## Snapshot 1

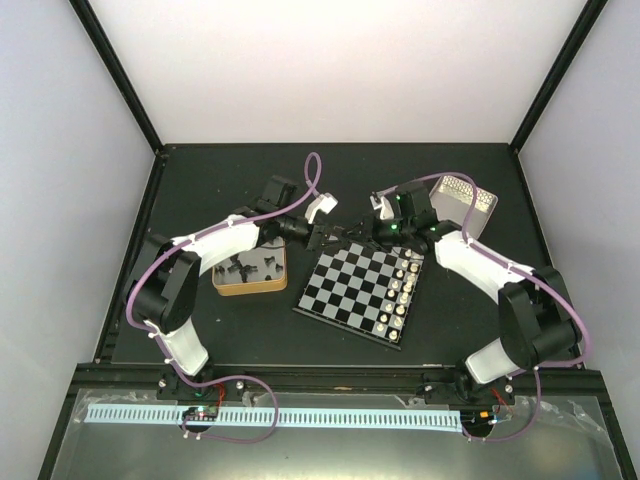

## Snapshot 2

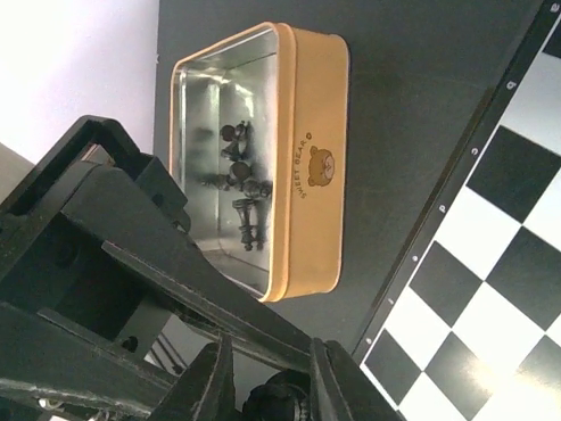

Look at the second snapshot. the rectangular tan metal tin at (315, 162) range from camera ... 28.8 centimeters.
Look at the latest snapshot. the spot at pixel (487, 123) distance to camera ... 20.2 centimeters.
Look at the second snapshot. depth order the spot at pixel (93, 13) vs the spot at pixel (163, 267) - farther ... The spot at pixel (93, 13).
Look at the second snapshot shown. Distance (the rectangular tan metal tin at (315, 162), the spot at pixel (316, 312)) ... 11.7 centimeters.
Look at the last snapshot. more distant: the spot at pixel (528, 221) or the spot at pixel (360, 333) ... The spot at pixel (360, 333).
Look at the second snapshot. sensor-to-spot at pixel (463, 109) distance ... 22.9 centimeters.
